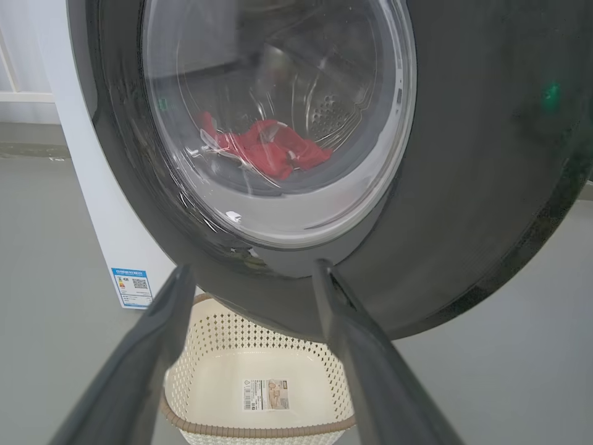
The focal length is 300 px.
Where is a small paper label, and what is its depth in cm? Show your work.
Pixel: (265, 393)
Opposite edges: (243, 395), (288, 395)
Size in the image = 288 - 243 = 45 px
True size ≈ 7.4 cm
Distance from the camera = focal length * true size / size in the image = 300 * 7.4 / 45 = 49.3 cm
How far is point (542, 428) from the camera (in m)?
0.461
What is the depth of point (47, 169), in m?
1.060
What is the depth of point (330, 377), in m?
0.505
